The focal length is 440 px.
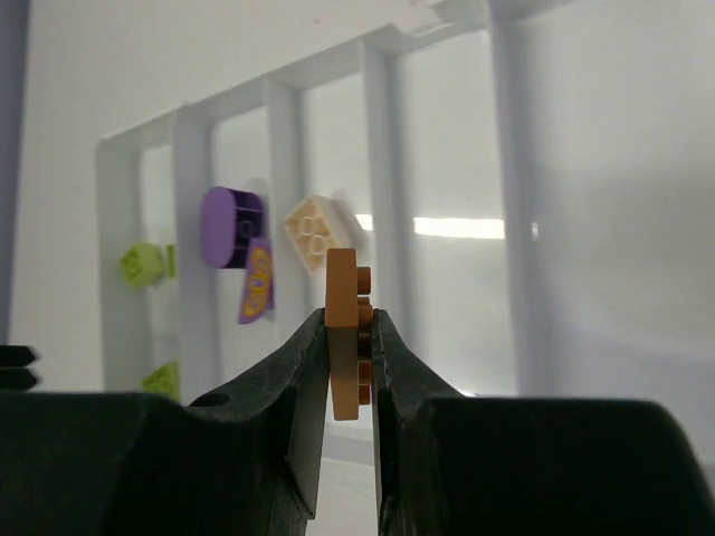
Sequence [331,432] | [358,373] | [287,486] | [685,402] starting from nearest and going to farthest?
[287,486]
[358,373]
[685,402]
[331,432]

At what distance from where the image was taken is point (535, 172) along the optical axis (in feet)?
0.804

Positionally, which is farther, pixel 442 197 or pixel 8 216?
pixel 8 216

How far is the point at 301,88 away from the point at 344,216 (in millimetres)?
103

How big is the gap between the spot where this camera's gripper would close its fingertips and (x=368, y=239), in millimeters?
155

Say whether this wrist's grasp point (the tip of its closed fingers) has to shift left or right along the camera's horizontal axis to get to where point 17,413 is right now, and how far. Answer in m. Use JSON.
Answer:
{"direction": "left", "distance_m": 0.021}

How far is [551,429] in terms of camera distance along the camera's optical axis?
32 mm

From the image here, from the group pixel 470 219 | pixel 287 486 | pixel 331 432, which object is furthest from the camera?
pixel 331 432

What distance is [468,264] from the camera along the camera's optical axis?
263 mm

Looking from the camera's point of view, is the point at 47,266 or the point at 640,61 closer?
the point at 640,61

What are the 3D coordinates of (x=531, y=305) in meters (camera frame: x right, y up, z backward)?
(0.092, -0.022, -0.245)

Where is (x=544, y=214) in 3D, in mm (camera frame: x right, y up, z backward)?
(99, 28, -243)

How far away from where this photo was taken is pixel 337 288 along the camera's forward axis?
0.139m

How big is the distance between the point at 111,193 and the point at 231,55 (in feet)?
0.584

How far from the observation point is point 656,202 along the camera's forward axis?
216 mm

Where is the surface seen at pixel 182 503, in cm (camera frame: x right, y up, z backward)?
(-1.6, -2.1, -3.9)

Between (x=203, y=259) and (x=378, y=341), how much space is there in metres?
0.263

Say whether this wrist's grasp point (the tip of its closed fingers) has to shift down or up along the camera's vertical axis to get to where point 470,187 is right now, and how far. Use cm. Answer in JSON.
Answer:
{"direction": "up", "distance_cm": 6.5}

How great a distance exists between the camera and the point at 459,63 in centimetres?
26.6

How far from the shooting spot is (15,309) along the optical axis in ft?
1.949

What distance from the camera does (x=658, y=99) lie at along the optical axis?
0.215 meters

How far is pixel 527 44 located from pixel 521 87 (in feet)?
0.081

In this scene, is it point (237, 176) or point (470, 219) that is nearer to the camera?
point (470, 219)

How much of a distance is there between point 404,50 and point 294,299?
0.601ft

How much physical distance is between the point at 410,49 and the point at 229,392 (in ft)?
0.861

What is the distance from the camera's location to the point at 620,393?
0.731 ft

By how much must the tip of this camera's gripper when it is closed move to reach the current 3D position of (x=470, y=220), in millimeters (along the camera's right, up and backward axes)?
(68, 45, -113)
